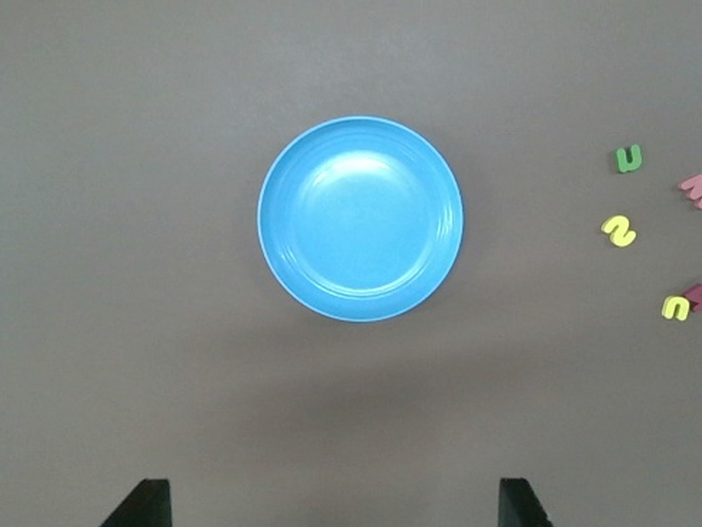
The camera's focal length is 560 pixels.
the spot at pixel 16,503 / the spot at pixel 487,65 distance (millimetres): 683
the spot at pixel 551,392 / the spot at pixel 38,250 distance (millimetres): 554
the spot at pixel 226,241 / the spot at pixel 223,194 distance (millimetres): 47
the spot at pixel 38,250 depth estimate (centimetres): 57.4
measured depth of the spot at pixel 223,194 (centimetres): 56.0
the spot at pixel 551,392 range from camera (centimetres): 58.3
